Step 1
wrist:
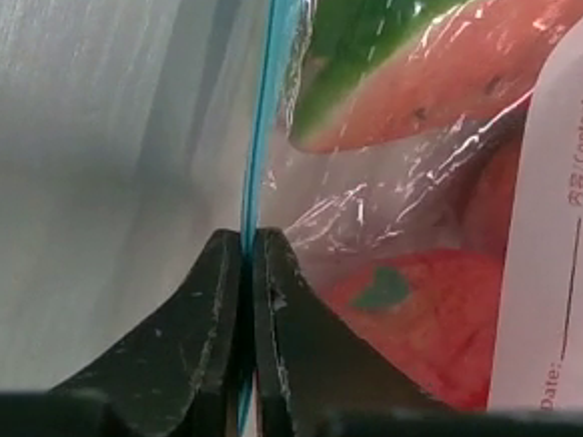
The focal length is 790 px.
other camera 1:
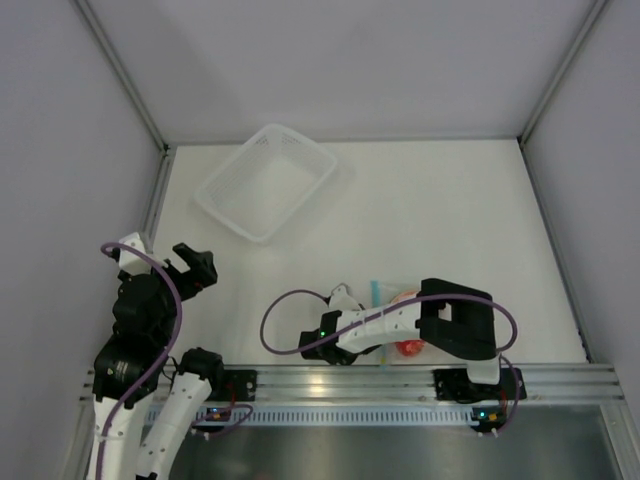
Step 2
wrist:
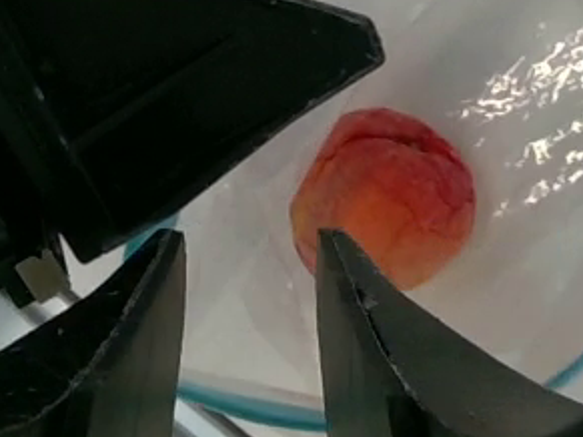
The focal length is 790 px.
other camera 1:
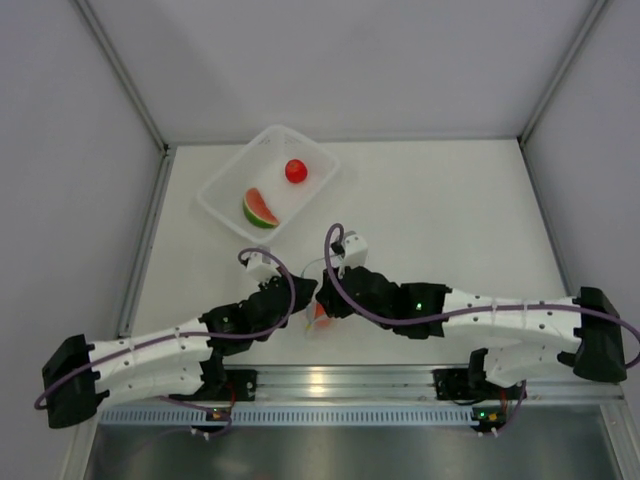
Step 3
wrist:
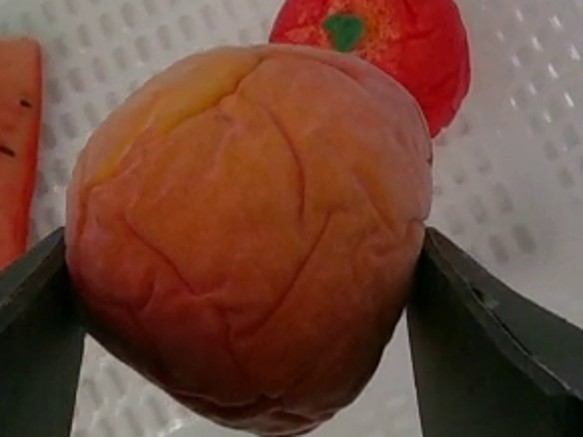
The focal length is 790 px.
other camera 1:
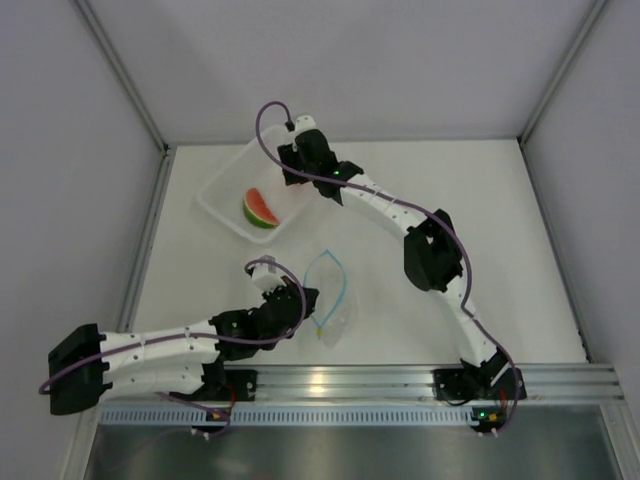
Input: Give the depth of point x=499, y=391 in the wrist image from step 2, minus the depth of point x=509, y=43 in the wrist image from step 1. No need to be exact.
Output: -6cm
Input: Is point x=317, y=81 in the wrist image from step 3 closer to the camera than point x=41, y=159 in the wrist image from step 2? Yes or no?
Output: yes
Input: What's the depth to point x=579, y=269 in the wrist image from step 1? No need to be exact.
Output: around 15cm
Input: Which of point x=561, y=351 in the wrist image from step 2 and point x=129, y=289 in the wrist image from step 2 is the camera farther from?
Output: point x=561, y=351 in the wrist image from step 2
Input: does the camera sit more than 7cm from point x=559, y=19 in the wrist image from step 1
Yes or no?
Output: yes
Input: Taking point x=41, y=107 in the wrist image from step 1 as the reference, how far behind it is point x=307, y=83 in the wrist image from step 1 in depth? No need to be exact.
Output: around 2cm
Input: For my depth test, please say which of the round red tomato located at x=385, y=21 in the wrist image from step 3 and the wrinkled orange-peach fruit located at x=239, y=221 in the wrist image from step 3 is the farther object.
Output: the round red tomato
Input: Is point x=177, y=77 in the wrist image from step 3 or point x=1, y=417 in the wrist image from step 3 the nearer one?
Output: point x=1, y=417 in the wrist image from step 3
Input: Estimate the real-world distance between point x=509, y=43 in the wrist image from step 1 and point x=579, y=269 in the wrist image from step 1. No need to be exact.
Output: around 4cm
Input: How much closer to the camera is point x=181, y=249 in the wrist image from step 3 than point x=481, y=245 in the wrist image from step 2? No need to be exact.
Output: 19cm
